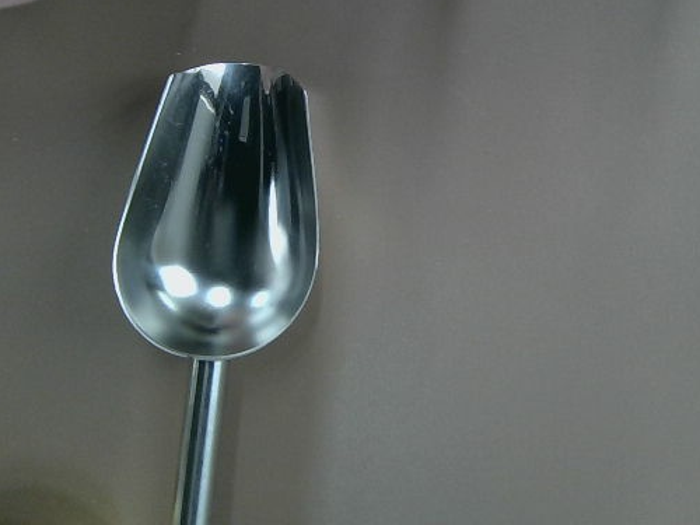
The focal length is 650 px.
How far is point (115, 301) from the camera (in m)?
0.348
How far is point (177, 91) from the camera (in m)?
0.319
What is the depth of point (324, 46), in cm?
33.8
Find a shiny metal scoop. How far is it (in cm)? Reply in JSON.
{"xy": [217, 216], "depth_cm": 31.8}
